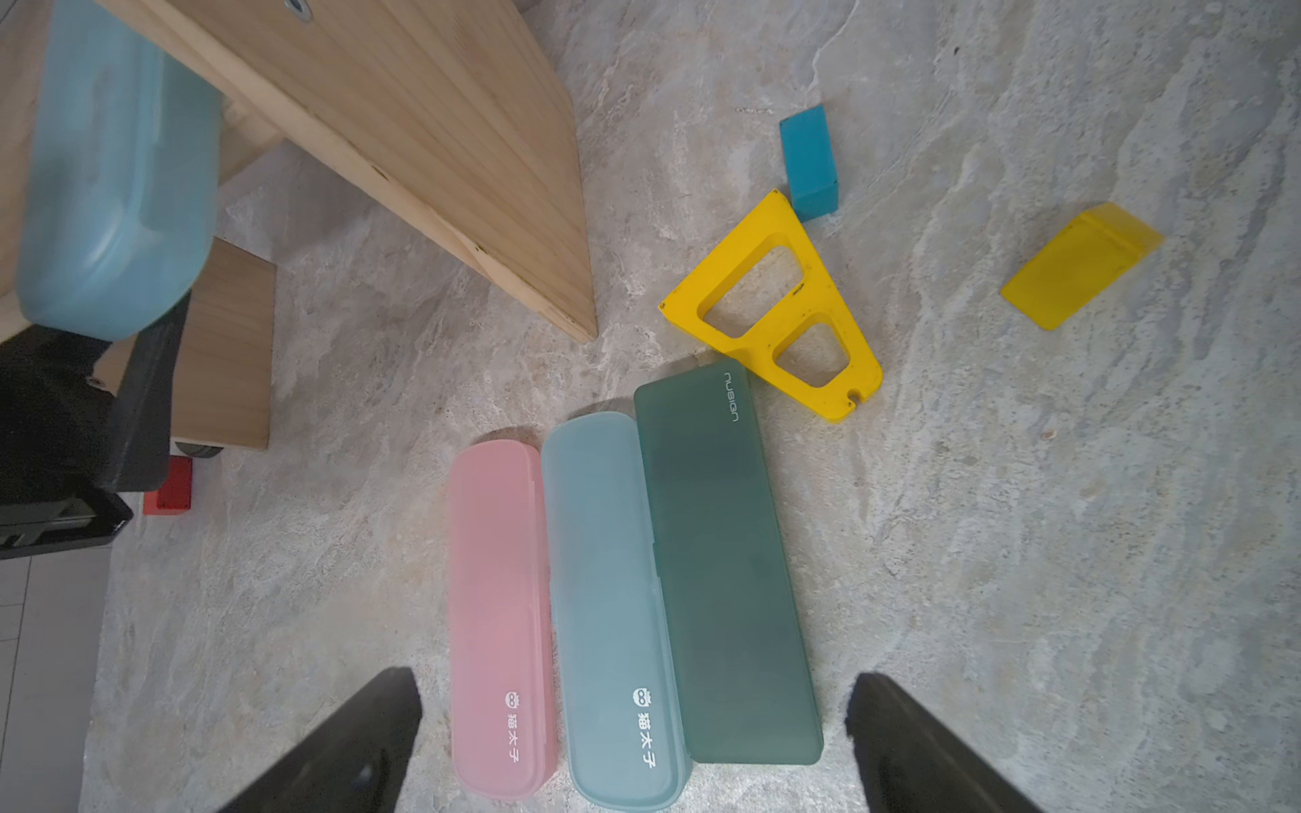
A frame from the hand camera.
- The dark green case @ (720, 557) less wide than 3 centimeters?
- No.
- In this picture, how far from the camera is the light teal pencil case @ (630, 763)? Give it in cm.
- Roughly 27.6 centimeters.
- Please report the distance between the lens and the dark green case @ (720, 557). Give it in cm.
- Roughly 25.5 centimeters.
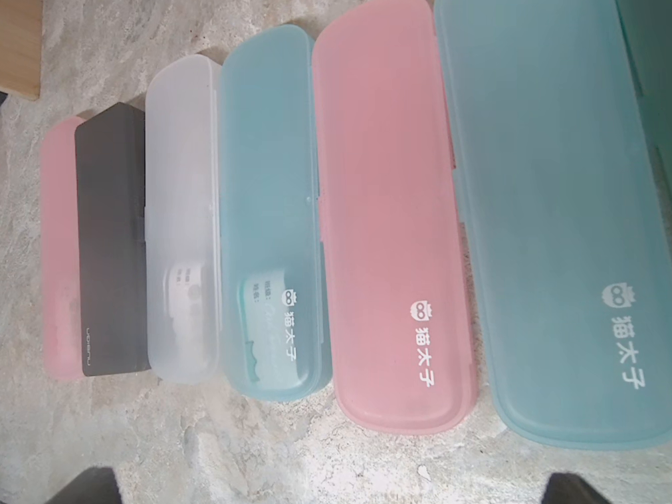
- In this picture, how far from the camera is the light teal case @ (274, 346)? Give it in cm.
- Roughly 27.3 centimeters.
